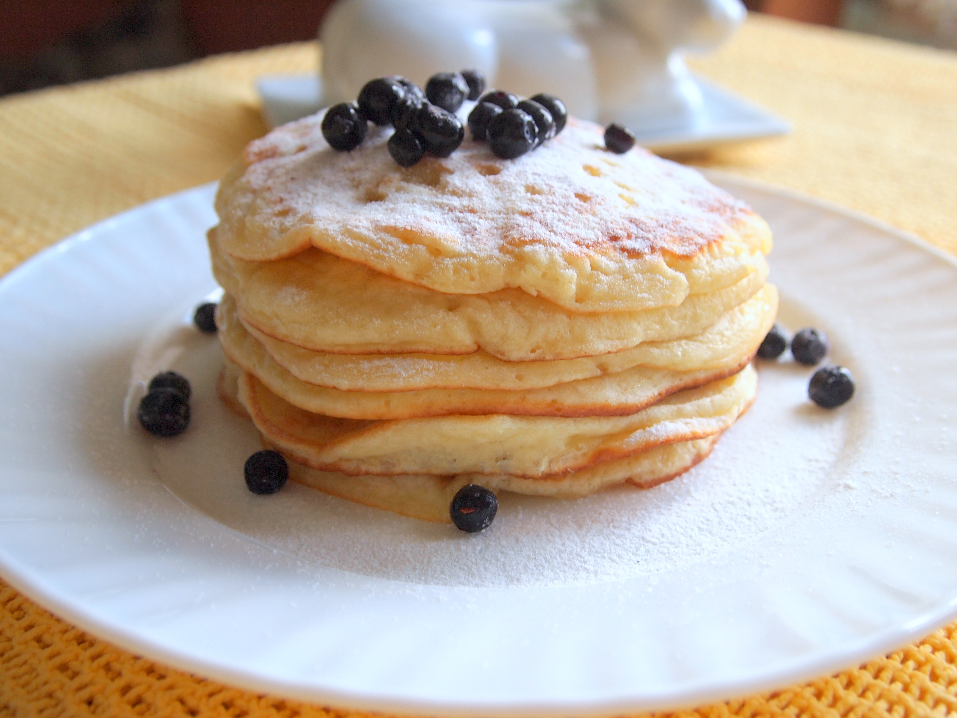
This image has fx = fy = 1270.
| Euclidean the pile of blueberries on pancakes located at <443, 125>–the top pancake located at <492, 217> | 2.5 centimeters |
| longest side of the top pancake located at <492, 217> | 11.2 centimeters |
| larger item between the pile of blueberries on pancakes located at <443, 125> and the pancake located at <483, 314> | the pancake |
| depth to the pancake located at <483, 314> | 24.5 centimeters |
